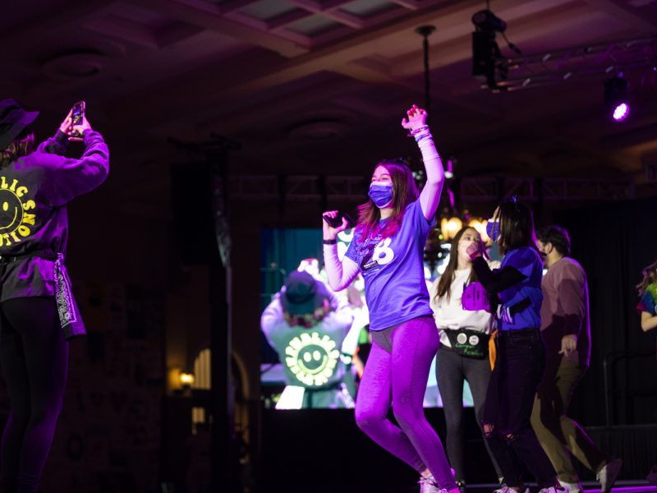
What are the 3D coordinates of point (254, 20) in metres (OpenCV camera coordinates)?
(-0.67, -2.02, 8.43)

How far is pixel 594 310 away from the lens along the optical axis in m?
12.4

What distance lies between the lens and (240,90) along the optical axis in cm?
983

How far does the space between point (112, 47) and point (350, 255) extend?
561 cm

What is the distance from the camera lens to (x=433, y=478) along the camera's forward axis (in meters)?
3.80

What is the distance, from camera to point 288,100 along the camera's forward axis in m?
10.6

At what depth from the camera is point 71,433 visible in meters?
11.0

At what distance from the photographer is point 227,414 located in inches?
390

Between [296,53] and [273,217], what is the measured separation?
21.4 ft

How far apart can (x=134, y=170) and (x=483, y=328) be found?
8.82 metres

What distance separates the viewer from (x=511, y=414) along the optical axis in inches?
160

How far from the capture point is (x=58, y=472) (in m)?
10.6

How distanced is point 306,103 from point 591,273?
4.62 meters

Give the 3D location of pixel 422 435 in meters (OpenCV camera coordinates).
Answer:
(0.36, 0.73, 3.63)

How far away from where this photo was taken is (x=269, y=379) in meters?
11.4

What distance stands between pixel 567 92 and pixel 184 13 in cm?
453

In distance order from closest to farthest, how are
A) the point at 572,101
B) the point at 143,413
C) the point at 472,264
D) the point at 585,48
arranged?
the point at 472,264 < the point at 585,48 < the point at 572,101 < the point at 143,413

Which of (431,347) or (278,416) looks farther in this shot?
(278,416)

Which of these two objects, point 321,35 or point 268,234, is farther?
point 268,234

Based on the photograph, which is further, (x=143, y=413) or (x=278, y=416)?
(x=143, y=413)

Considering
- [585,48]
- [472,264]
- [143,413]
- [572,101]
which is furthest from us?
[143,413]

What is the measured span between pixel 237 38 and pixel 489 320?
4613 mm

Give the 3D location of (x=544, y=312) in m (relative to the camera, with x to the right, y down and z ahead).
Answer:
(1.18, 0.36, 5.15)
